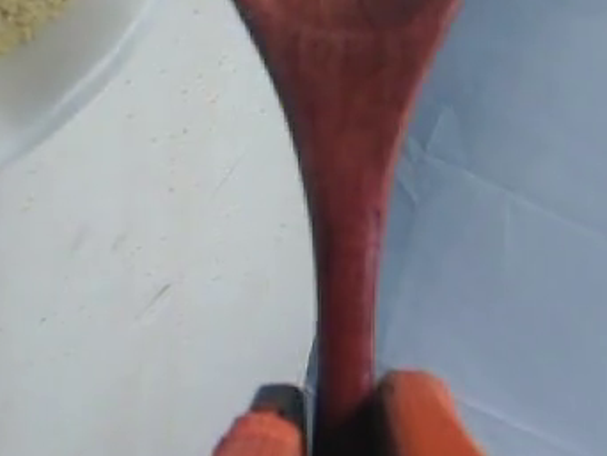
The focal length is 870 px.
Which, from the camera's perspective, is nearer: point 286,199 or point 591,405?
point 286,199

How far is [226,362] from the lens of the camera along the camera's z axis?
498 mm

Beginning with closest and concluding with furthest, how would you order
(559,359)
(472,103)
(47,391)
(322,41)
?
1. (322,41)
2. (47,391)
3. (472,103)
4. (559,359)

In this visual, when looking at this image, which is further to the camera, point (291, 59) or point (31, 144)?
point (31, 144)

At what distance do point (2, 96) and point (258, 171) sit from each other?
0.25 m

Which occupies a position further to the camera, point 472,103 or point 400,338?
point 400,338

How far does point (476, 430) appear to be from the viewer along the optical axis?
74.6 cm

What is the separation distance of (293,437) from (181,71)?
8.90 inches

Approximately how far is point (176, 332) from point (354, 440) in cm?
31.8

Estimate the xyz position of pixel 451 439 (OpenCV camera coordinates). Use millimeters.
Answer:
(17, 24, 99)

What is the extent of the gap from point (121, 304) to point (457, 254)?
0.37 metres

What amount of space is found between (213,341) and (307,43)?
1.217 ft

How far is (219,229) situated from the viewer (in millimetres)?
403

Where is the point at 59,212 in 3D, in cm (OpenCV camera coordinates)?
(-7.9, -0.5, 28.7)

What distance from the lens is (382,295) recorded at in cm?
73.5

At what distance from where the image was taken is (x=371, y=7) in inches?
4.19

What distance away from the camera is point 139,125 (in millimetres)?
302

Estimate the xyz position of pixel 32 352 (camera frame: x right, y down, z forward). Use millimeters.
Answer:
(-95, 44, 314)

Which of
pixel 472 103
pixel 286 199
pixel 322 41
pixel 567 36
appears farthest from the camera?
pixel 472 103

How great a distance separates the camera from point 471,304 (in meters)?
0.69

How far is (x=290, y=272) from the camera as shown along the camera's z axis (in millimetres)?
519

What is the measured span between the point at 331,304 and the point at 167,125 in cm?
22.1

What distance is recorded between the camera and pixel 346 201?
0.349ft
